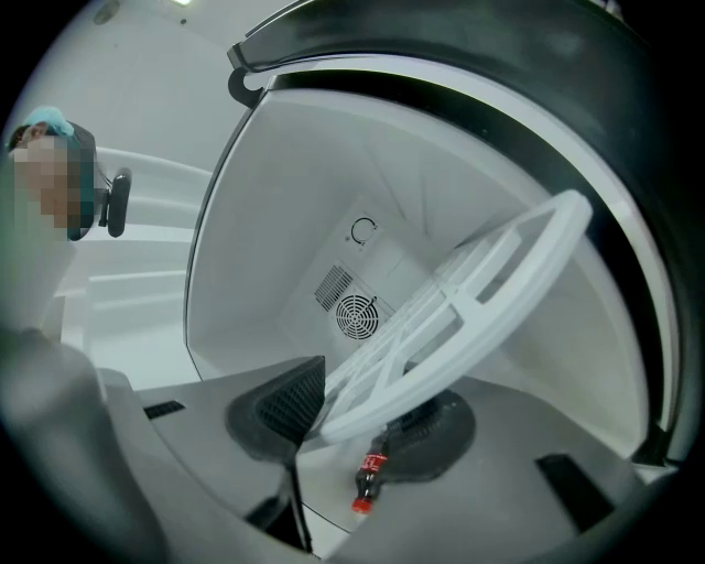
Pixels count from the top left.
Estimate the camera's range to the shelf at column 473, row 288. It's about 69 millimeters away.
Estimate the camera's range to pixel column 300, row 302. It's about 344 millimeters away.
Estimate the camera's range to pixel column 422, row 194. It's about 102 millimeters away.
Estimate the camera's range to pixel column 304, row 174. It's about 178 millimeters away.
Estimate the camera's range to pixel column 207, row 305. It's about 196 millimeters away.
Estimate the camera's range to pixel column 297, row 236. It's about 247 millimeters away.
